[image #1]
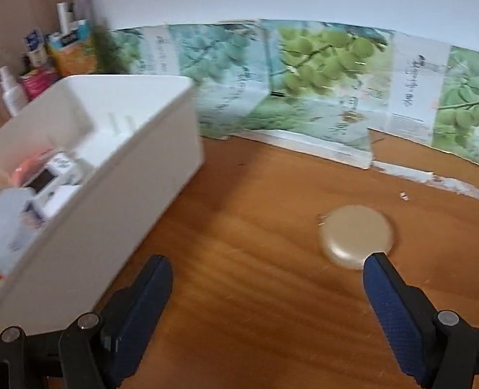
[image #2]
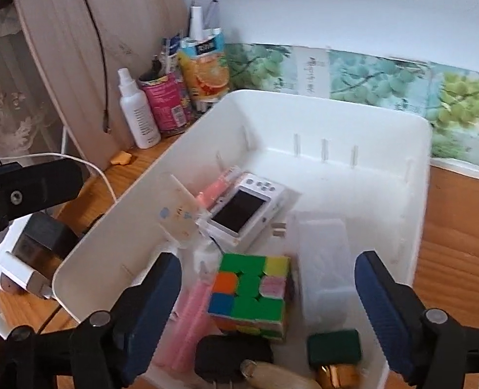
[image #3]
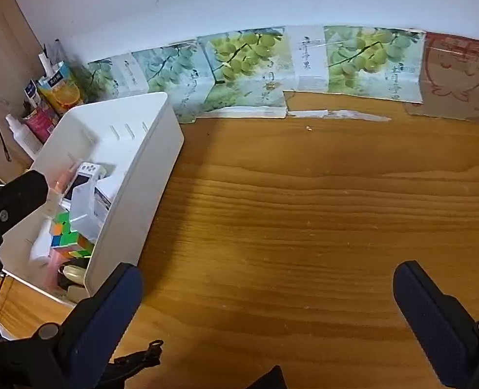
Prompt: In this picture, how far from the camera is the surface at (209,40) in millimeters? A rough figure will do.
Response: 465 millimetres, roughly.

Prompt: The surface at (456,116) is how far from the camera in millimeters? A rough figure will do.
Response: Approximately 356 millimetres.

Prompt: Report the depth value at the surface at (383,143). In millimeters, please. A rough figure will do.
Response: The surface at (383,143) sits about 371 millimetres away.

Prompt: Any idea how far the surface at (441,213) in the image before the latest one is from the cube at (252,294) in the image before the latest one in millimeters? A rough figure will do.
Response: Roughly 228 millimetres in a straight line.

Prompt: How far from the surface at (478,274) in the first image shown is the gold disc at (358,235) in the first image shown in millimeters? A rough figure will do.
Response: Approximately 105 millimetres.

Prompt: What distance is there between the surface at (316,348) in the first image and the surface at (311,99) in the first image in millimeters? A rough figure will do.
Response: It comes to 289 millimetres.

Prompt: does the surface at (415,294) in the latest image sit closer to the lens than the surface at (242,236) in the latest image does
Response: Yes.

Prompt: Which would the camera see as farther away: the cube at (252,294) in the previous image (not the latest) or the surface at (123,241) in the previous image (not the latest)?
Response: Probably the surface at (123,241) in the previous image (not the latest).

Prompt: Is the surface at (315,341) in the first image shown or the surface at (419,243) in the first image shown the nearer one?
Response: The nearer one is the surface at (315,341) in the first image shown.

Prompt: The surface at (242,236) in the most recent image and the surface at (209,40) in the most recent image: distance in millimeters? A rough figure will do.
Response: Close to 335 millimetres.

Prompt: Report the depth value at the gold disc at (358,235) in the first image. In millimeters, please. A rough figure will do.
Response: Roughly 202 millimetres from the viewpoint.

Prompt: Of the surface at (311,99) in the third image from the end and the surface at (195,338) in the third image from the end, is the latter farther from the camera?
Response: No.

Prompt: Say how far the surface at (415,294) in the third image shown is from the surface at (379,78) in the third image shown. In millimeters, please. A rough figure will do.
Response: 450 millimetres or so.

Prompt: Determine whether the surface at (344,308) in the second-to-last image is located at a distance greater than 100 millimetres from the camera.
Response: Yes.

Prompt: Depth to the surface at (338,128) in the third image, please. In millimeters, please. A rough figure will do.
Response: Approximately 405 millimetres.

